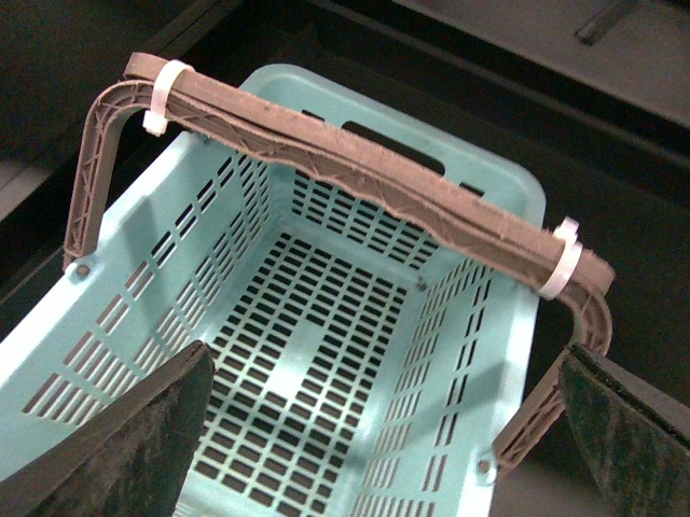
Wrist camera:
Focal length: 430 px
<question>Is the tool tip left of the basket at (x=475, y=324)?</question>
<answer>yes</answer>
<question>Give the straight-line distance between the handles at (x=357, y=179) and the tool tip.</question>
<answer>It measures 0.126 m.</answer>
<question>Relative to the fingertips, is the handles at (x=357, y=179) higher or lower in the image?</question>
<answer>In the image, the handles at (x=357, y=179) appears higher than the fingertips.</answer>
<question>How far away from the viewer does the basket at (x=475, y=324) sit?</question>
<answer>Maybe 0.347 m.</answer>
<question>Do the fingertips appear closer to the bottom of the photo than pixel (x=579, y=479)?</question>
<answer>No.</answer>
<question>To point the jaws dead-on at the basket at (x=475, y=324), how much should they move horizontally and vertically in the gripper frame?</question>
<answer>The gripper should go 0.098 m right and 0.147 m down.</answer>
